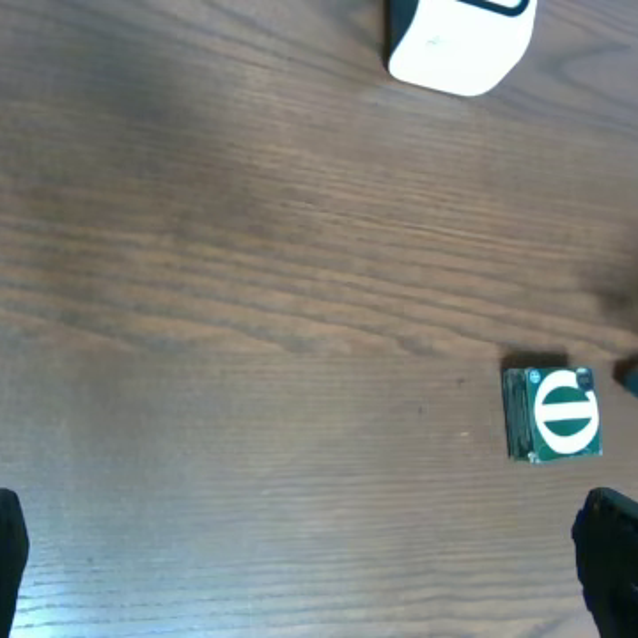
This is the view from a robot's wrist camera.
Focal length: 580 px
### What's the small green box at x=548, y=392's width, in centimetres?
about 6.1 cm

